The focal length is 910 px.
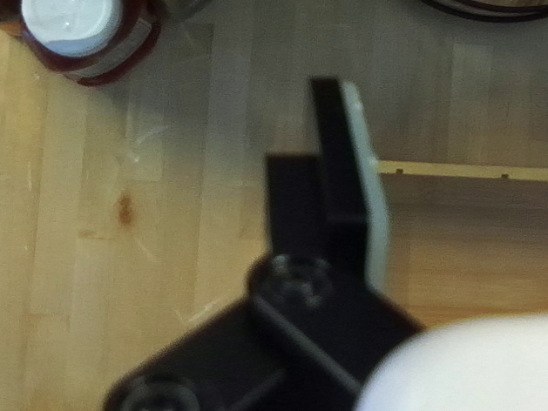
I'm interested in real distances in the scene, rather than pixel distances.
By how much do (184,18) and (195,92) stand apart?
0.174ft

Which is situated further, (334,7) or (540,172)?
(334,7)

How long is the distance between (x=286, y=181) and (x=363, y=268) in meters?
0.028

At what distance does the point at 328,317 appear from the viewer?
0.362ft

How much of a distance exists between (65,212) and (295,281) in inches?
21.32

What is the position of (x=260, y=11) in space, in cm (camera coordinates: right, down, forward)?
(-0.9, -13.7, 63.3)

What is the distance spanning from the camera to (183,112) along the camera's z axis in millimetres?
636

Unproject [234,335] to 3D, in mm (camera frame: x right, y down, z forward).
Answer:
(-5, 16, 117)

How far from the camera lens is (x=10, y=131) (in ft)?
2.077

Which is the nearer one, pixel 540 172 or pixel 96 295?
pixel 540 172

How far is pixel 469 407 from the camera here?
0.086m

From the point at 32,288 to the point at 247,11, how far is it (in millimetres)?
245

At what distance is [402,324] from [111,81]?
0.546 metres

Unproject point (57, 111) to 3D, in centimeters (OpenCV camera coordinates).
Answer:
(-15.3, -6.6, 63.3)

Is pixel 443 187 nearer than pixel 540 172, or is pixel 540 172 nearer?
pixel 540 172

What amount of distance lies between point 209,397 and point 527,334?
1.43 inches

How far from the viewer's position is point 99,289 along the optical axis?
2.105 ft

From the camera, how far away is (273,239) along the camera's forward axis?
135 mm

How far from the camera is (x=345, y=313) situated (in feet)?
0.363

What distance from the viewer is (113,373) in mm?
645

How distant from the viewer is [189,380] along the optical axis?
109 millimetres
